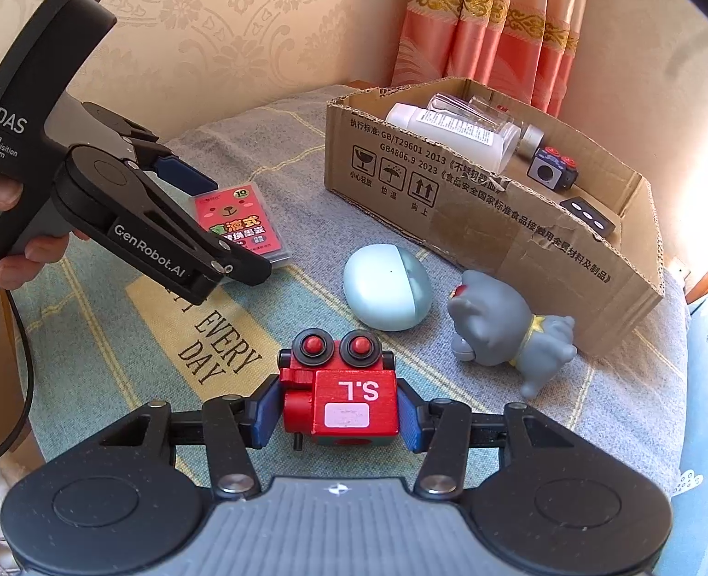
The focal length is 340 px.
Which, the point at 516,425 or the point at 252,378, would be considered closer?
the point at 516,425

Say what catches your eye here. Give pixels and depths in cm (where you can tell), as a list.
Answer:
- black remote (587, 217)
- checked blanket (119, 339): 17.2 cm
- grey toy dog (506, 325): 16.1 cm
- cardboard box (488, 214): 19.3 cm
- light blue oval case (386, 288): 19.0 cm
- white bottle (455, 132): 21.2 cm

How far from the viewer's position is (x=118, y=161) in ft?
0.397

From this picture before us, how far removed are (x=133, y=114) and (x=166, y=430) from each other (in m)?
0.353

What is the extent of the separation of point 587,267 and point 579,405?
8.8cm

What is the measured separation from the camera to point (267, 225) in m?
0.220

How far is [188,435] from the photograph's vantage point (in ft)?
0.277

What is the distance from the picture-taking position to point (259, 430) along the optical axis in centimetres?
9.3

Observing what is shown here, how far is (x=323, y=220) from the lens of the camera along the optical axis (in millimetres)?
248

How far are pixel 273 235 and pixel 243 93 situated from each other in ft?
0.932

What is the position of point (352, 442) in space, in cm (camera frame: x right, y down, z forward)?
(0.0, 6.2, 12.9)

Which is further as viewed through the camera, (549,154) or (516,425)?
(549,154)

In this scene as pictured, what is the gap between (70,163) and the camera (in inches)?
3.46

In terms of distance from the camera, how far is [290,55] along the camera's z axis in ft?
1.266

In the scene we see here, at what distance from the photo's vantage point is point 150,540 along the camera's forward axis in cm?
3.5

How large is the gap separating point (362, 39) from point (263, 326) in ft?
1.676

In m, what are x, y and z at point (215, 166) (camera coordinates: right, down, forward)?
(-0.128, -0.116, 0.289)

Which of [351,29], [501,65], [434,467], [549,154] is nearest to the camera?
[434,467]
